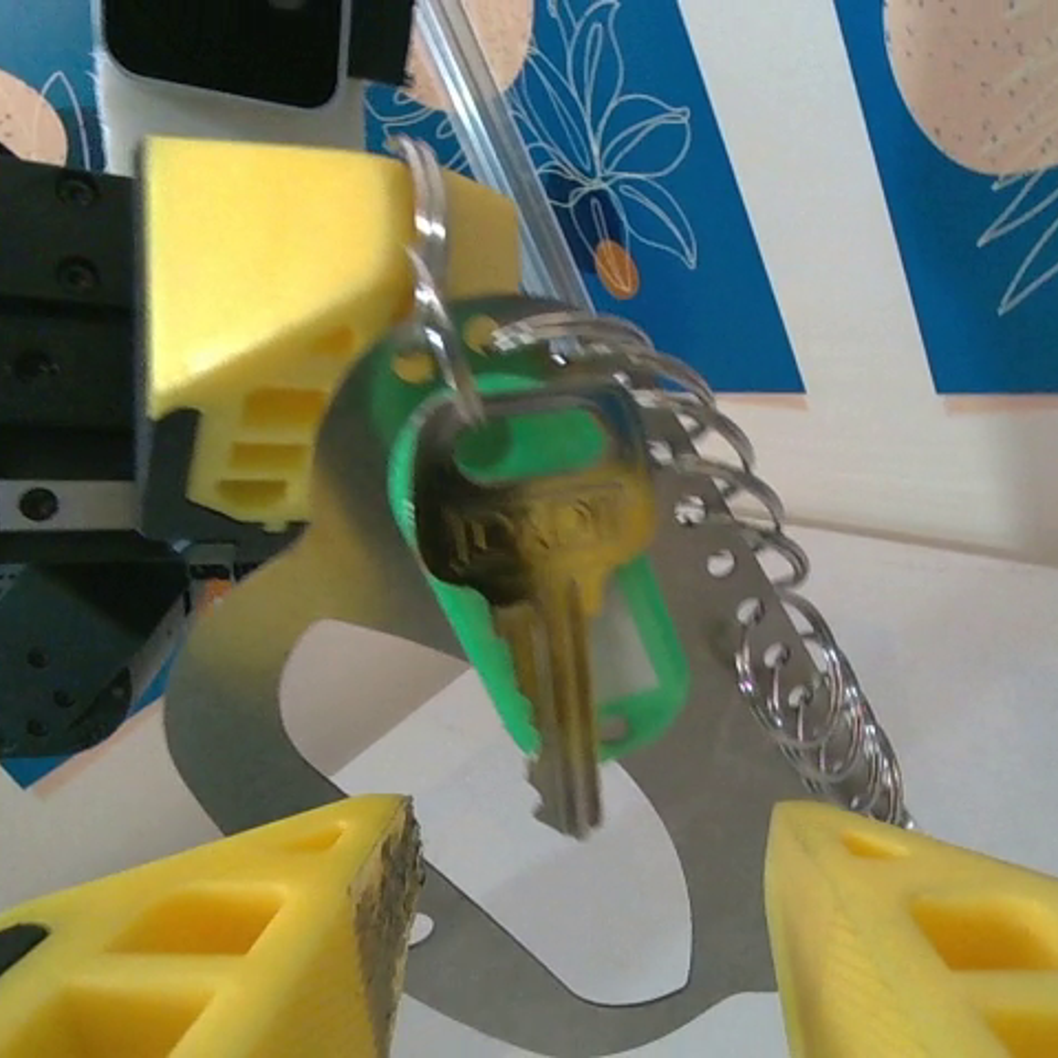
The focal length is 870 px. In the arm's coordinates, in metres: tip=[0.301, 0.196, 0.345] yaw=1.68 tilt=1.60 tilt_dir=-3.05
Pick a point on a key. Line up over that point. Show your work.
Key: pixel (536, 541)
Where the gripper would land: below the image
Error right in the image ~ 0.006 m
Error up in the image ~ 0.013 m
Image right, in the arm's axes = (cos(yaw), sin(yaw)) = (cos(1.68), sin(1.68)) = (-0.109, 0.994)
Image up, in the arm's axes = (-sin(yaw), cos(yaw)) = (-0.994, -0.109)
Move = error right * image right + error up * image up = 0.006 * (-0.109, 0.994) + 0.013 * (-0.994, -0.109) = (-0.014, 0.005) m
Target = tip + move = (0.301, 0.196) + (-0.014, 0.005) = (0.287, 0.201) m
Distance to move = sqrt((-0.014)**2 + 0.005**2) = 0.015 m
Lined up before moving (within 0.02 m)? 0.015 < 0.02, so yes
